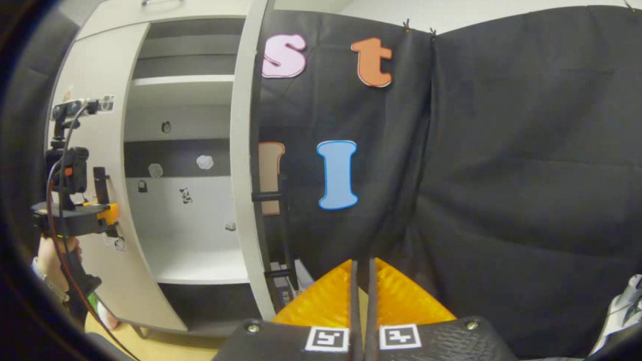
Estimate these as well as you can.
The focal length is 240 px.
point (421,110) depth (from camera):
84.9 centimetres
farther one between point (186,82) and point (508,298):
point (508,298)
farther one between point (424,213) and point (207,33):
point (424,213)
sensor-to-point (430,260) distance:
84.5 centimetres
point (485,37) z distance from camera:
56.4 centimetres
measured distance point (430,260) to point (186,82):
103.4 centimetres
